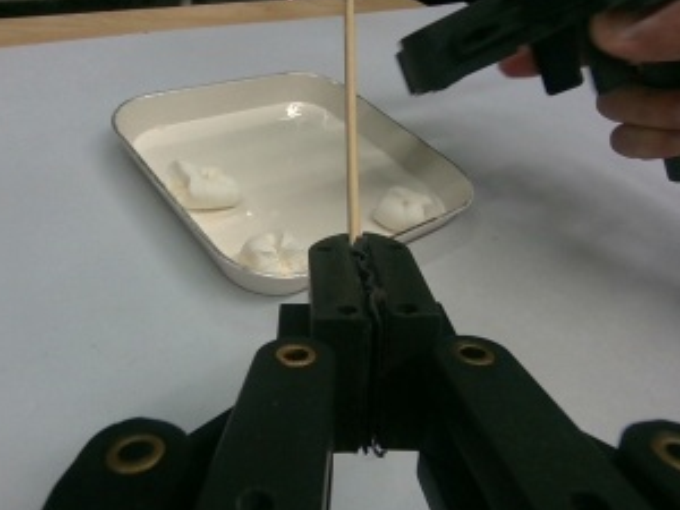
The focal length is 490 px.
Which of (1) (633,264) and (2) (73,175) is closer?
(2) (73,175)

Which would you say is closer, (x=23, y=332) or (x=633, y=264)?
(x=23, y=332)

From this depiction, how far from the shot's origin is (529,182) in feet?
1.043

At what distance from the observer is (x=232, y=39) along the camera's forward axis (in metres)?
0.378

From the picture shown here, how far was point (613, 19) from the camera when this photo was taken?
19.6cm

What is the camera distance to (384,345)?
3.04 inches

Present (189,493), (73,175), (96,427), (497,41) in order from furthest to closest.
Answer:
(73,175) → (497,41) → (96,427) → (189,493)

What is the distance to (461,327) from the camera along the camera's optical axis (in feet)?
0.701

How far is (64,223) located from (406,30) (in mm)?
389

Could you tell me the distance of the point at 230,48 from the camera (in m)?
0.366

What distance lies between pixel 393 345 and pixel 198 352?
0.116 meters

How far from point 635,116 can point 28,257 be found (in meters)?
0.262

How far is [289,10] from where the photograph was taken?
482 millimetres

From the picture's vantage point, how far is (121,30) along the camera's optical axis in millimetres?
389

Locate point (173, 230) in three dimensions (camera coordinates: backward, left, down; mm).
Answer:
(-216, 75, -11)

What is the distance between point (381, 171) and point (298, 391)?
233 millimetres

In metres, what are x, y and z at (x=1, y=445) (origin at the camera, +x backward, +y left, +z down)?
(-0.135, 0.099, 0.056)
